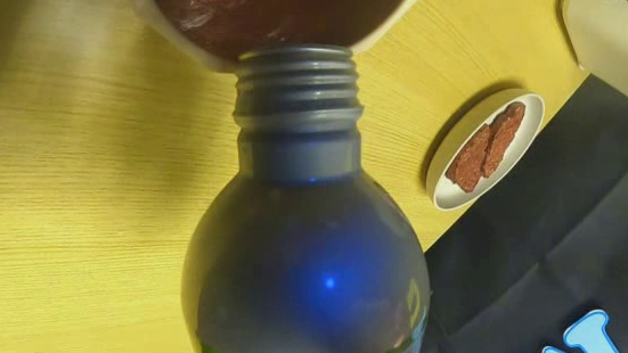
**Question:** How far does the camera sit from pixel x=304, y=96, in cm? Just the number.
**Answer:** 8

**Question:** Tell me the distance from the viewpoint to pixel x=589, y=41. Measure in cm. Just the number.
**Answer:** 35

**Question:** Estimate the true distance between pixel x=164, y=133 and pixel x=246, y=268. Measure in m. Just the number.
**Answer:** 0.19

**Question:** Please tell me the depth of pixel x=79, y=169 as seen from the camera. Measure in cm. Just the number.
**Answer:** 21

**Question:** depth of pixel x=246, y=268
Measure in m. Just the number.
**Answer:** 0.07

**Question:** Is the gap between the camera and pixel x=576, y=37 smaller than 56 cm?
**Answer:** yes

